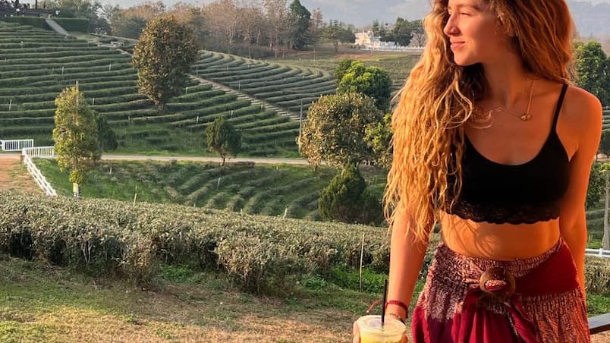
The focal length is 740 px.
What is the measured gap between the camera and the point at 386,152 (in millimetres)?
24134

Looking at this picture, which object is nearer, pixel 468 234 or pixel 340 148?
pixel 468 234

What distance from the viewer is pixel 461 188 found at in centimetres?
187

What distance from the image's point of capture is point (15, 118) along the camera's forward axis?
30.6 m

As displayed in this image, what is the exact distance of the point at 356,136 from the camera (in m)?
25.8

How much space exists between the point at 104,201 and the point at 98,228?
489cm

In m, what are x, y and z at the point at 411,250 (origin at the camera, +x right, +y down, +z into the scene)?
(0.28, 0.21, 2.01)

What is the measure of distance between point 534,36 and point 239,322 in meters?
5.09

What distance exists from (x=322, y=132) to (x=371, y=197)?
3.88m

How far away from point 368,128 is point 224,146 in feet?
20.0

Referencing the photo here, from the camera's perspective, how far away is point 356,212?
2268cm

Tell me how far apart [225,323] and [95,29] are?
63.3 metres

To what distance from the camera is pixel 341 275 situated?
29.4 ft

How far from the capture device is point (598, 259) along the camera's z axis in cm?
1437

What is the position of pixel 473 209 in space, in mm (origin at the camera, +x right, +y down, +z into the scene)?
(421, 95, 1876)

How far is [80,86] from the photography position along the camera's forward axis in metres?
36.7

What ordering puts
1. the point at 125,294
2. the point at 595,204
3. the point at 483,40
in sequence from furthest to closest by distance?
the point at 595,204
the point at 125,294
the point at 483,40

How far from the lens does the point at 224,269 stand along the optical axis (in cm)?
797

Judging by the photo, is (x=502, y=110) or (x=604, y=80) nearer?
(x=502, y=110)

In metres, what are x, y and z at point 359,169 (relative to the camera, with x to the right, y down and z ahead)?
(2.09, -0.08, 28.73)

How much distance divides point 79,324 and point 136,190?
737 inches

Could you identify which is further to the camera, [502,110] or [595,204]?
[595,204]

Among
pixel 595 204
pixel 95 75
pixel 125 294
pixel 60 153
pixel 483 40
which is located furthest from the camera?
pixel 95 75
